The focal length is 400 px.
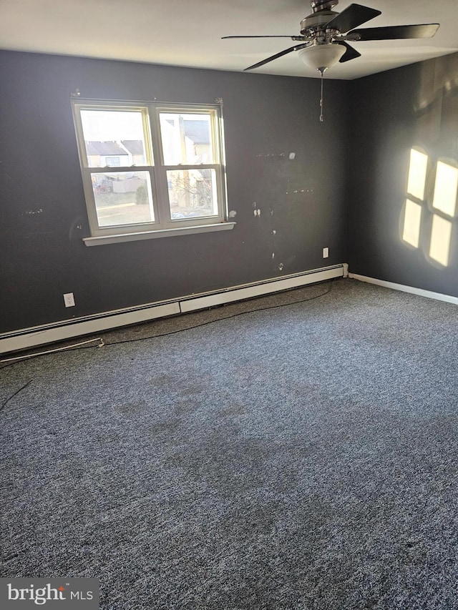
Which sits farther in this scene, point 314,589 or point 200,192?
point 200,192

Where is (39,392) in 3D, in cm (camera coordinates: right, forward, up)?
(-131, 277, -61)

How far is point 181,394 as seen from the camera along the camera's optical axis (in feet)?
8.72

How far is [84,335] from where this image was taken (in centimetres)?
369

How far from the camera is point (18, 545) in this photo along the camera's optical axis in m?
1.58

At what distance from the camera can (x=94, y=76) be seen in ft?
10.8

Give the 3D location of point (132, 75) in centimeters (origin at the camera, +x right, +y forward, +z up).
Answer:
(-83, 346, 199)

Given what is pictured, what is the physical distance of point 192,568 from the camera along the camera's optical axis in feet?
4.81

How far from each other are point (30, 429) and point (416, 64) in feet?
15.2

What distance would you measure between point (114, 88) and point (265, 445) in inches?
123

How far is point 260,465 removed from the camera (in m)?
1.97

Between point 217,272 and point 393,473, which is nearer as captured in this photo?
point 393,473

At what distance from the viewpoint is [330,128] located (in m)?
4.72

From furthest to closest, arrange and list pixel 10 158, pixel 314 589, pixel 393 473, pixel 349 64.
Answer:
pixel 349 64
pixel 10 158
pixel 393 473
pixel 314 589

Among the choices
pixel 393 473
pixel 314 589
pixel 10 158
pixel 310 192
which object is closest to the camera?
pixel 314 589

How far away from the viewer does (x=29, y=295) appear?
3.41 m

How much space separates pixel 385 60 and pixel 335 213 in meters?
1.71

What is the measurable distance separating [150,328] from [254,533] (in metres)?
2.51

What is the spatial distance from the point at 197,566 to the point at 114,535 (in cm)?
38

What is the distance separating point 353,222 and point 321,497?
3990 millimetres

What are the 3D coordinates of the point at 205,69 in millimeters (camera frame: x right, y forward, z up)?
(-227, 3777, 2229)

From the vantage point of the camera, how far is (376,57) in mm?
3623
